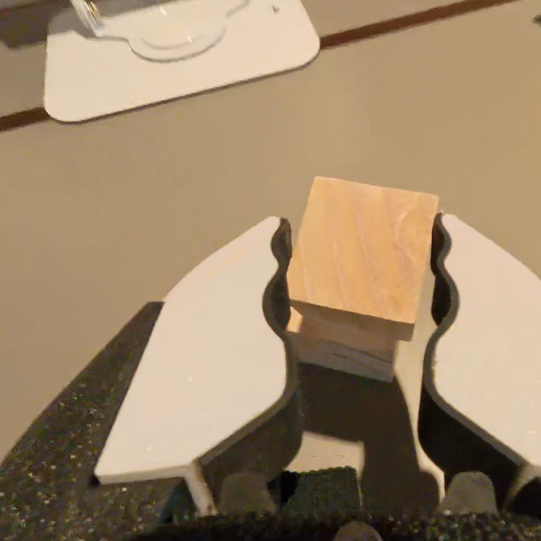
the point at (335, 509) or the point at (416, 118) nearer to camera
The point at (335, 509).
For this image, determine the depth of the point at (234, 7). Measure in cm.
40.4 centimetres.
I want to know how far the point at (381, 49) is from the camera. Measure in cm.
34.9 centimetres.
what is distance of the point at (290, 213) to the camera
Measure in cm.
28.5 centimetres.
